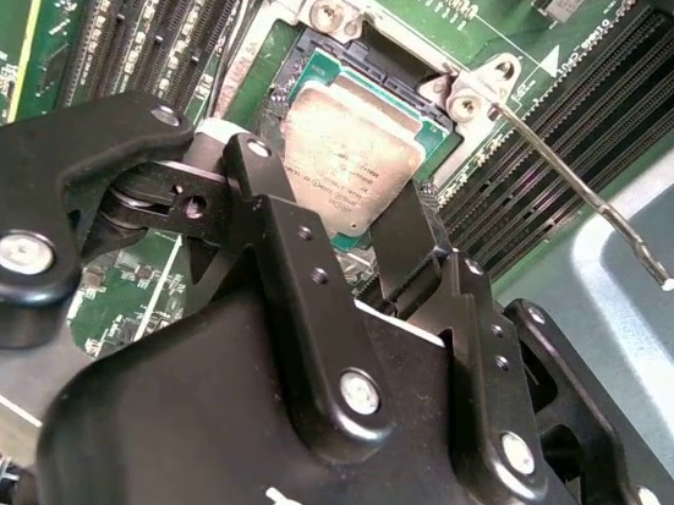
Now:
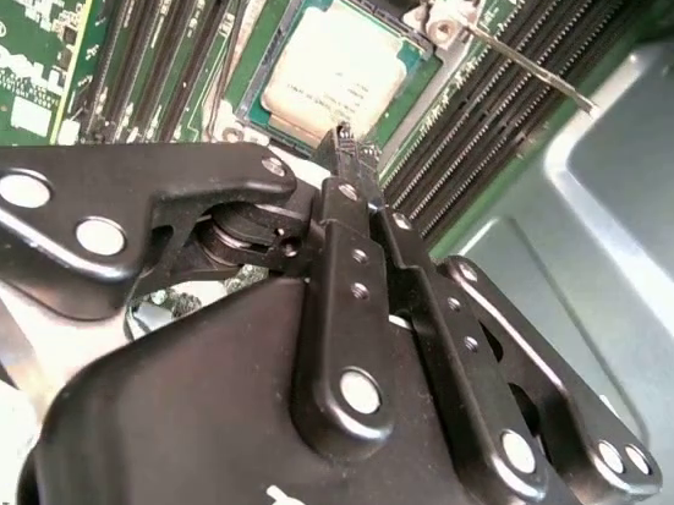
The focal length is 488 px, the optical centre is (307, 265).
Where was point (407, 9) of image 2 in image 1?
[425, 78]
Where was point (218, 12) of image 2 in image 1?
[193, 74]
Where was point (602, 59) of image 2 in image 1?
[654, 142]
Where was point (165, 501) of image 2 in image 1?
on the gripper
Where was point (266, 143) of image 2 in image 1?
hidden
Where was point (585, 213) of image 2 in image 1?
[622, 330]
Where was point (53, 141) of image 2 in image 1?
hidden
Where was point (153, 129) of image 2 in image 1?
hidden
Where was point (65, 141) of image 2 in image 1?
hidden
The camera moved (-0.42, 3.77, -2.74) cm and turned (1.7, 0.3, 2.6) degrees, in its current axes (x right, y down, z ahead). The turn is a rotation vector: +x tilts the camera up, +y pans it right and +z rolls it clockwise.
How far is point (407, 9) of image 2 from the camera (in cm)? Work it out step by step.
Match in image 1: (425, 78)
Lens distortion: small
Corrected for the turn = (425, 78) rotated by (-1.7, -0.3, -2.6) degrees = (413, 90)
Shift in y = 90 - 9 = 81 px
Pixels from centre = 90 - 265 = -175 px
Depth = (focal length × move down - pixels from centre × move ahead) / shift = (488 × 3.77 - (-175) × (-2.74)) / 81 = (1839.76 - 479.5) / 81 = 1360.26 / 81 = 16.8 cm
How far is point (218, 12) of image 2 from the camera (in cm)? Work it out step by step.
Match in image 1: (193, 74)
Lens distortion: small
Corrected for the turn = (193, 74) rotated by (-1.7, -0.3, -2.6) degrees = (183, 96)
Shift in y = 96 - 12 = 84 px
Pixels from centre = 96 - 265 = -169 px
Depth = (focal length × move down - pixels from centre × move ahead) / shift = (488 × 3.77 - (-169) × (-2.74)) / 84 = (1839.76 - 463.06) / 84 = 1376.7 / 84 = 16.4 cm
